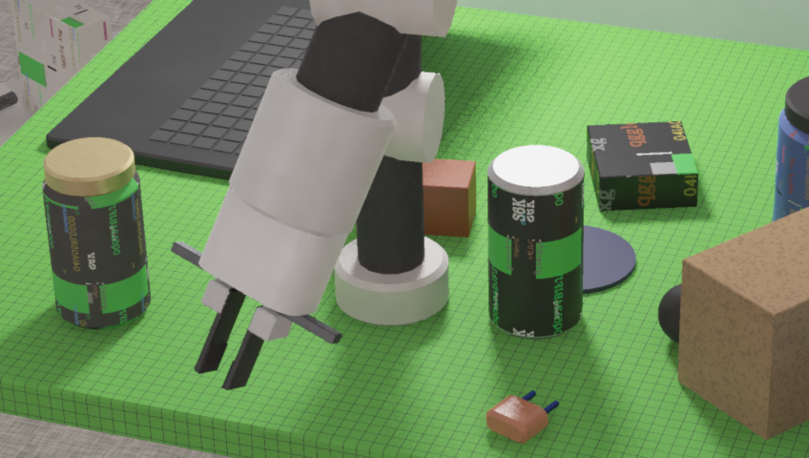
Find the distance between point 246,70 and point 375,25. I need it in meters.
Approximately 0.76 m
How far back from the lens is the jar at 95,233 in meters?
Approximately 1.63 m
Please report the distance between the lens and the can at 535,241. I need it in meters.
Approximately 1.60 m
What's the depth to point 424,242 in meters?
Approximately 1.67 m
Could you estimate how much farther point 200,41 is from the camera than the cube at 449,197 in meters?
Approximately 0.29 m
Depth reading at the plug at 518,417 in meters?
Approximately 1.54 m
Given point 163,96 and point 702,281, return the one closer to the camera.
Point 702,281
